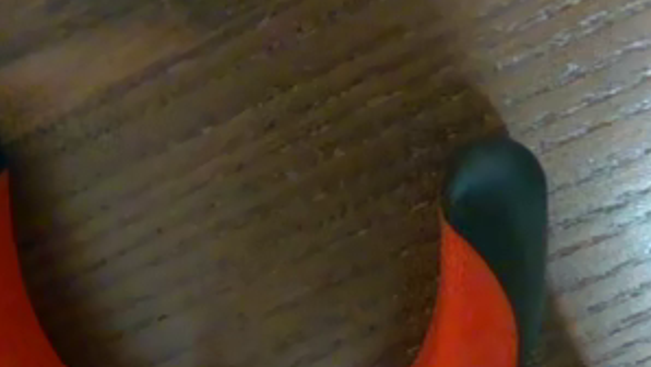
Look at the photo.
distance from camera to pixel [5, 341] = 8.4cm
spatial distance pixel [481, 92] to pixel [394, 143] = 1.1cm
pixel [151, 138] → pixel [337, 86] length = 2.2cm
